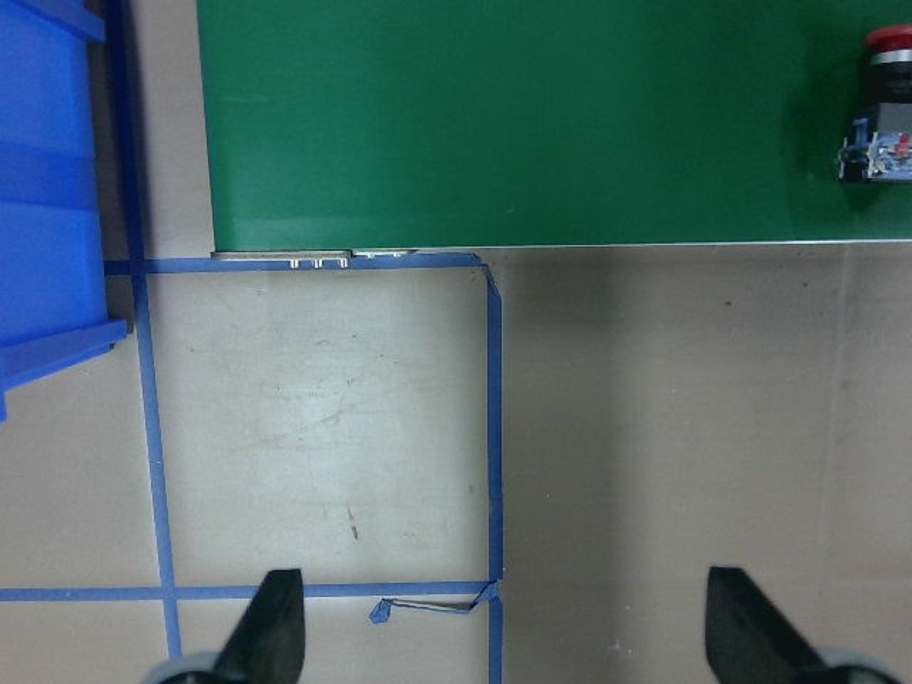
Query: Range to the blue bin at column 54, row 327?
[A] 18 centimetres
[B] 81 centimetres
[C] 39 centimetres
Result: [C] 39 centimetres
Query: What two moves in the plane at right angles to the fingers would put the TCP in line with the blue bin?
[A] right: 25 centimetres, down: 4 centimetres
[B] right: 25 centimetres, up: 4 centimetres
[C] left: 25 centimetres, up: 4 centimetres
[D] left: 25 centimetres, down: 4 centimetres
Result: [C] left: 25 centimetres, up: 4 centimetres
